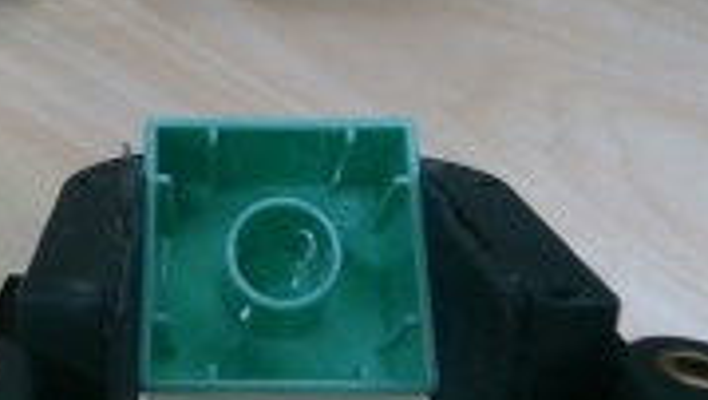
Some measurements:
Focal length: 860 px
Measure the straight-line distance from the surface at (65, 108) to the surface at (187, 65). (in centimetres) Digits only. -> 2.9
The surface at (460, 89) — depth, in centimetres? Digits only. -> 19.7
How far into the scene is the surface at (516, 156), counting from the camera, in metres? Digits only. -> 0.192
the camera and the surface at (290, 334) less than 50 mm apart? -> no
